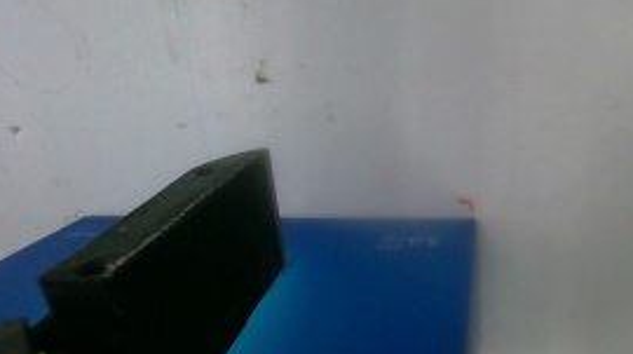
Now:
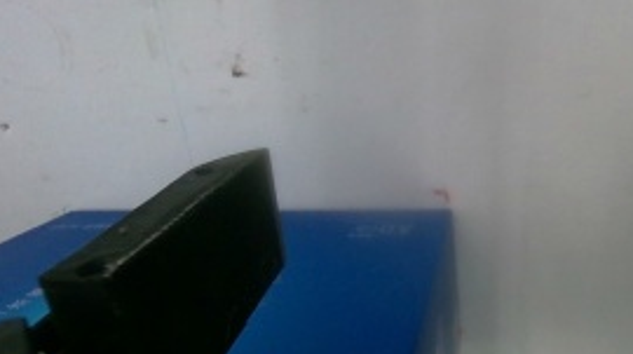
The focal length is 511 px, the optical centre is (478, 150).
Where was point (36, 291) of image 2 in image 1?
hidden
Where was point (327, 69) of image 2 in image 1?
[353, 76]
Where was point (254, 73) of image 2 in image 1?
[278, 80]
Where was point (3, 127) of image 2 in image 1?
[13, 131]
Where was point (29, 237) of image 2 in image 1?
[45, 246]
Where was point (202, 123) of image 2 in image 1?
[223, 129]
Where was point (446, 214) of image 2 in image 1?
[471, 223]
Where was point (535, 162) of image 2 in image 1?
[562, 173]
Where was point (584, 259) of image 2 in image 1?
[607, 267]
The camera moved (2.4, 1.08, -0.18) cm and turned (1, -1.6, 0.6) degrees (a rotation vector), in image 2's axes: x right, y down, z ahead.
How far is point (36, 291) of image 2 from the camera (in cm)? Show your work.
In image 1: hidden, so can't triangulate
Depth by eye ≈ 22.6 cm
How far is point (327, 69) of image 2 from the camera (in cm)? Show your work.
In image 1: (353, 76)
Lens distortion: small
Without the rotation = (353, 76) rotated by (-1, 1.6, -0.6) degrees = (368, 87)
Shift in x = 368 − 327 = 41 px
Pixels from centre = 368 − 478 = -110 px
Depth = (focal length × move right − pixels from centre × move ahead) / shift = (511 × 2.4 − (-110) × (-0.18)) / 41 = (1226.4 − 19.8) / 41 = 1206.6 / 41 = 29.4 cm
